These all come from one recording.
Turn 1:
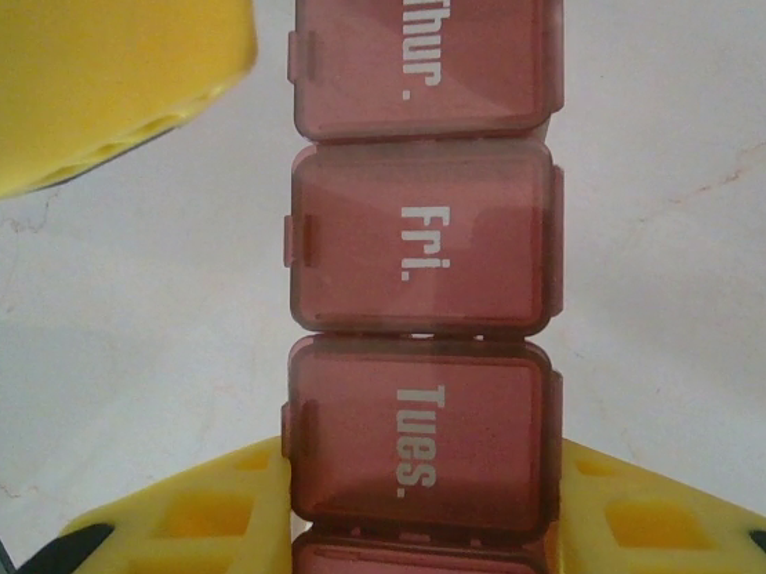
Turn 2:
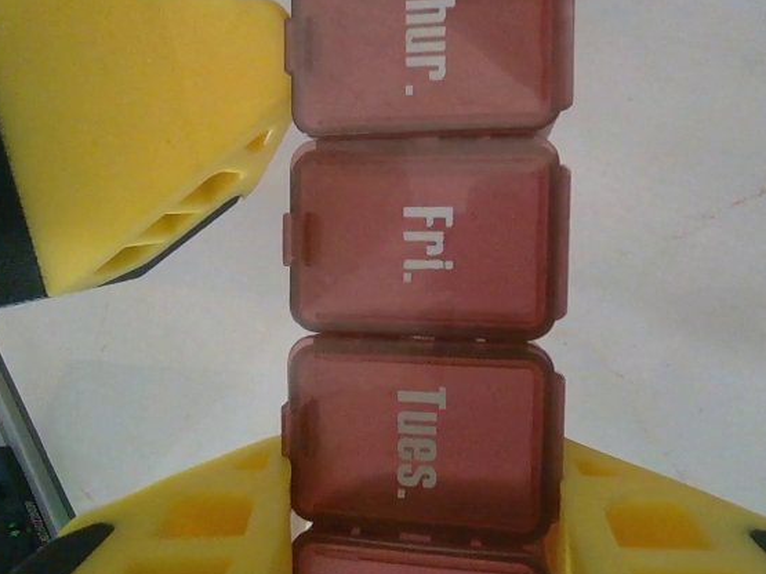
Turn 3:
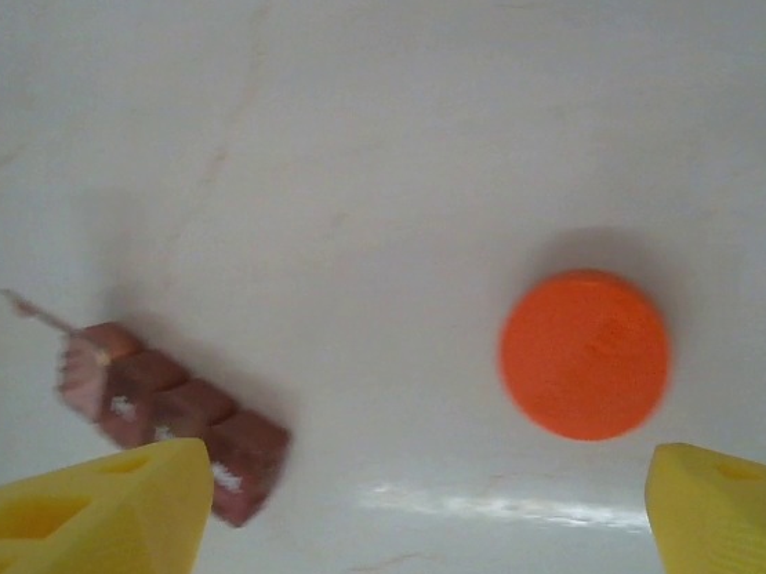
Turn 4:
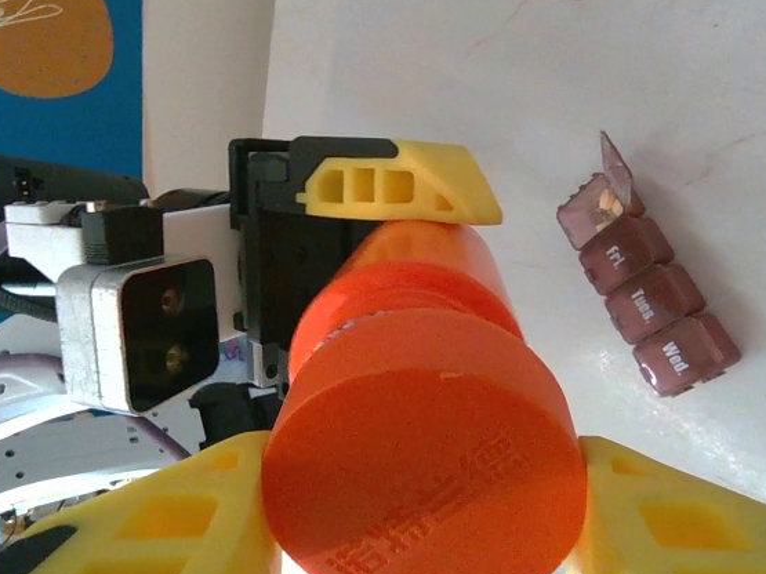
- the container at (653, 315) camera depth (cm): 26.4
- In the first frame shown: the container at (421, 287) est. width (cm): 2.7
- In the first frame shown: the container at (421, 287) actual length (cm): 4.0
